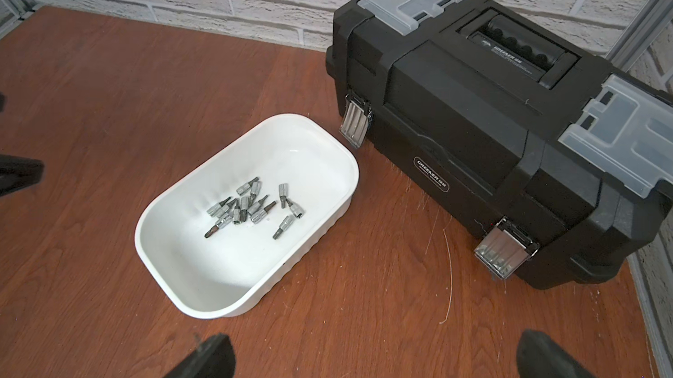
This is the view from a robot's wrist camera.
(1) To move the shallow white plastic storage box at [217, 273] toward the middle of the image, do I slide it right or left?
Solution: right
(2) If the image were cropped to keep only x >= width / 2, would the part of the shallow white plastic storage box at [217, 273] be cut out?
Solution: yes
